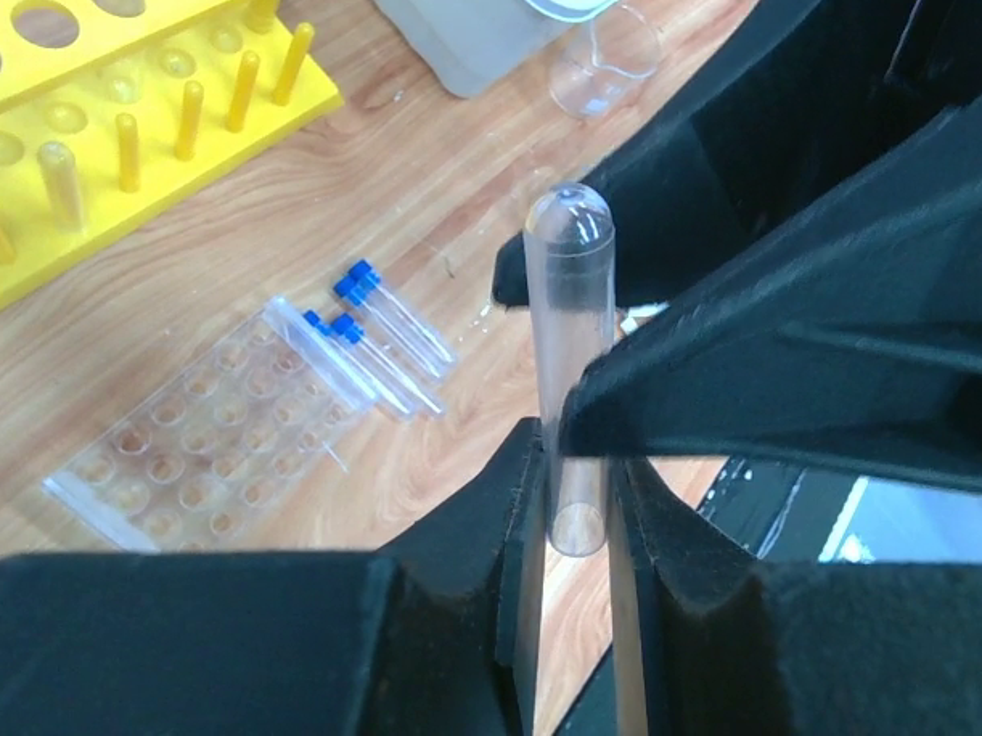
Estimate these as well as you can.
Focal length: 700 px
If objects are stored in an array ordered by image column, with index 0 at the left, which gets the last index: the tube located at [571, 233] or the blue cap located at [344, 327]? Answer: the tube
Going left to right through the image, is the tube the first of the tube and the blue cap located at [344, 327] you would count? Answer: no
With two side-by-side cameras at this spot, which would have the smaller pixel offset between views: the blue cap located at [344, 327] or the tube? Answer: the blue cap
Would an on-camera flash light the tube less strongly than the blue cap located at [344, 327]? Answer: no
